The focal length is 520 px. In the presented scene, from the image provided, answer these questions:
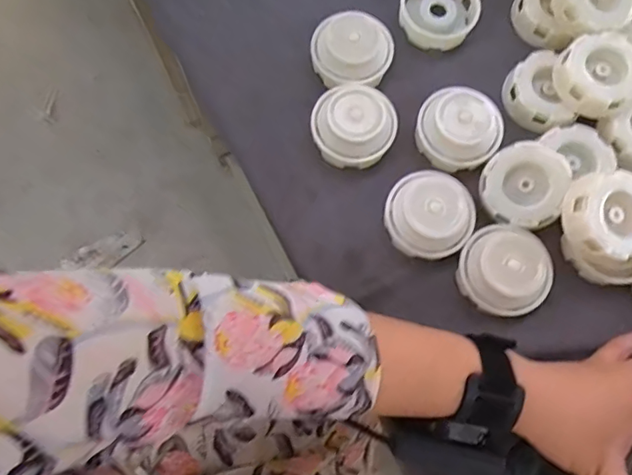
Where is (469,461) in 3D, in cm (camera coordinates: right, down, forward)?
(10.0, 14.7, 34.4)

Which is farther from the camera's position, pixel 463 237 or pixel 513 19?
pixel 513 19

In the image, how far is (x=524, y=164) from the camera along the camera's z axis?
0.397m

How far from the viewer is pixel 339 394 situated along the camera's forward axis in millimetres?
291

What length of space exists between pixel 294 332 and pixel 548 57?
0.332m

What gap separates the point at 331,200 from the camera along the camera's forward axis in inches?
16.21

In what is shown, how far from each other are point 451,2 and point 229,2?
20.8cm

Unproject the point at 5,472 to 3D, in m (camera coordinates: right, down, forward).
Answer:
(-0.111, 0.084, 0.188)

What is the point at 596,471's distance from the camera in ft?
1.011

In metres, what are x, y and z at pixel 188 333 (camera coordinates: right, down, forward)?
(-0.063, 0.047, 0.256)

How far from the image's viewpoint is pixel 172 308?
0.253m

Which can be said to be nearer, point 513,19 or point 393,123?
point 393,123

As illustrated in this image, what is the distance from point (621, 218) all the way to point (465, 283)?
11.8 centimetres

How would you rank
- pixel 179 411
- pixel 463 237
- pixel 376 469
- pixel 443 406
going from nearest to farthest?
pixel 179 411 < pixel 443 406 < pixel 463 237 < pixel 376 469

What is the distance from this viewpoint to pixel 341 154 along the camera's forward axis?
42.3 cm

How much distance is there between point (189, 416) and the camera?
26.8cm

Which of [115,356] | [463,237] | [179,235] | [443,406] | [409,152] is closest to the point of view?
[115,356]

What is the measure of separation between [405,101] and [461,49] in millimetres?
75

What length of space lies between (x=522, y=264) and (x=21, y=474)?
0.318 m

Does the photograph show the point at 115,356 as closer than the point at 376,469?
Yes

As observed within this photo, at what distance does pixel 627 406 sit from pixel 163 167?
181.4 cm

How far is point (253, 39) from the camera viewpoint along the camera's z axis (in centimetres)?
49.5

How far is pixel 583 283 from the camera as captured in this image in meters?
0.407
